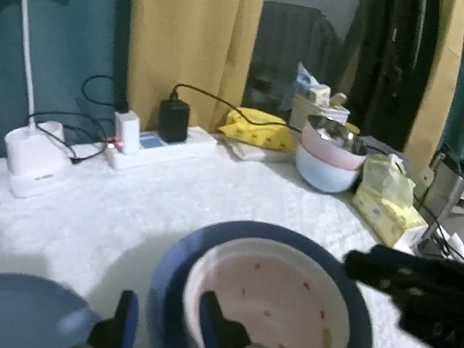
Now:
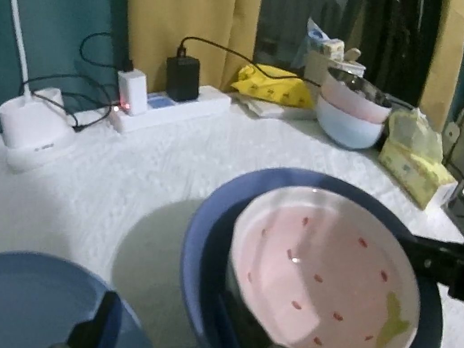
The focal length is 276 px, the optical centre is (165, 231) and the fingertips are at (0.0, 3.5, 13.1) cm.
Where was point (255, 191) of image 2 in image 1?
[216, 240]
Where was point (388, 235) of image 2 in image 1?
[330, 282]
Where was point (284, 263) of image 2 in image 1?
[238, 299]
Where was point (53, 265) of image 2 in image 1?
[49, 288]
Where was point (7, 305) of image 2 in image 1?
[7, 319]
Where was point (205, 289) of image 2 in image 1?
[167, 317]
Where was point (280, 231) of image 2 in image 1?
[236, 273]
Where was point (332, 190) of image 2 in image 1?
[284, 242]
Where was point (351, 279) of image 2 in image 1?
[292, 316]
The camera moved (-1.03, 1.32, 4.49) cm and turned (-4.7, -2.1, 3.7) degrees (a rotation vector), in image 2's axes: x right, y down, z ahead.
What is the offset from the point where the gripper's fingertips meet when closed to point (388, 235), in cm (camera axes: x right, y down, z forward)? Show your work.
Same point in image 1: (330, 282)
Lens distortion: too large to triangulate
Depth ≈ 13.5 cm
Right of the camera ≈ 14.5 cm
Down from the camera ≈ 0.3 cm
From the fingertips = (right, down, depth) − fingertips = (14.5, 0.3, 13.5) − (0.0, 3.5, 13.1) = (14.5, -3.2, 0.4) cm
Between the fingers? no
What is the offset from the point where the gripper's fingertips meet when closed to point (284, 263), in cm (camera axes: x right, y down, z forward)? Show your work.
Same point in image 1: (238, 299)
Lens distortion: too large to triangulate
Depth ≈ 17.7 cm
Right of the camera ≈ 8.2 cm
Down from the camera ≈ 2.2 cm
From the fingertips = (right, down, depth) − fingertips = (8.2, 2.2, 17.7) − (0.0, 3.5, 13.1) = (8.2, -1.3, 4.6) cm
Between the fingers? no
